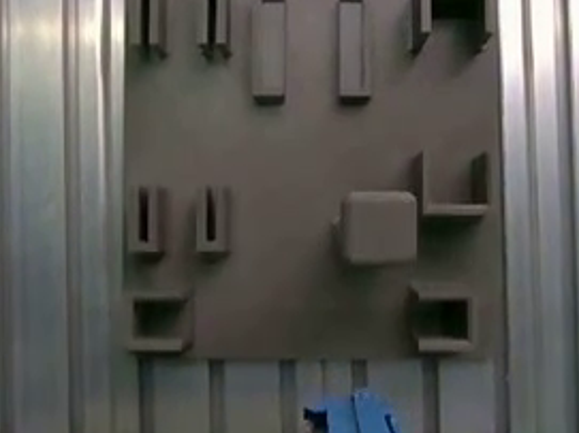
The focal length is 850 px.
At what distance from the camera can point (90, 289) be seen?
0.476m

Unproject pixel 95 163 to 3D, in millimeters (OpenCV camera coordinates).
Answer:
(-109, -30, 478)

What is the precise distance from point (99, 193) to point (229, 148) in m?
0.079

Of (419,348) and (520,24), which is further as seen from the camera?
(520,24)

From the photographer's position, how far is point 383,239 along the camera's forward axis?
1.071 feet

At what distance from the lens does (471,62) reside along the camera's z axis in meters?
0.465

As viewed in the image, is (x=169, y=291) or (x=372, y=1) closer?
(x=169, y=291)

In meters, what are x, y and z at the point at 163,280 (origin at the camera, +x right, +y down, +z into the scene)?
(-0.068, 0.035, 0.461)

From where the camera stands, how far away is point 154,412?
0.472 m

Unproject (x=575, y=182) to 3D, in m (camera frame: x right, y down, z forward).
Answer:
(0.161, -0.019, 0.469)

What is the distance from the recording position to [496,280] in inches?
18.15

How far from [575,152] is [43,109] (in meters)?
0.300

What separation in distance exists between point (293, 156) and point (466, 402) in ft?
0.546

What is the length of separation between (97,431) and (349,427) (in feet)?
0.975

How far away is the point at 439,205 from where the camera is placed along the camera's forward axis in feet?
1.396

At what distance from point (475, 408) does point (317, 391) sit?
88 mm

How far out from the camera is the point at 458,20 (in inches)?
18.36

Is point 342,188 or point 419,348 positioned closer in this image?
point 419,348

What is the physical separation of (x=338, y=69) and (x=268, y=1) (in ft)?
0.174

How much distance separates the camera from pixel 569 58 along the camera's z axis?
18.61 inches

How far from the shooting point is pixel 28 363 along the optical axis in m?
0.476
